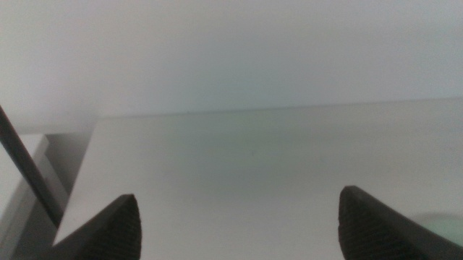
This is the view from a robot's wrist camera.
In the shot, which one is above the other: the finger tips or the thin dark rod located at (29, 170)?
The thin dark rod located at (29, 170) appears above the finger tips in the shot.
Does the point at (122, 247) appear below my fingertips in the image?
Yep.
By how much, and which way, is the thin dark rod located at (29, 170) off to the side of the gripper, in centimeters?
25.4 cm to the left, approximately.
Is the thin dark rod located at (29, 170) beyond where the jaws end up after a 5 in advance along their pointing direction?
yep
